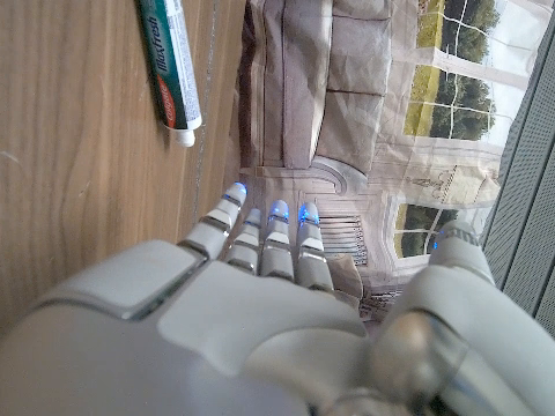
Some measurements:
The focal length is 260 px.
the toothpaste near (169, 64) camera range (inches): 9.2
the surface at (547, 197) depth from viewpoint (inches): 46.0
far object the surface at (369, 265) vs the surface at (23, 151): surface at (369, 265)
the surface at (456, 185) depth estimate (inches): 26.6
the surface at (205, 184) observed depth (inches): 20.3
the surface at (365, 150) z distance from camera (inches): 26.7
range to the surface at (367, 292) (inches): 29.4
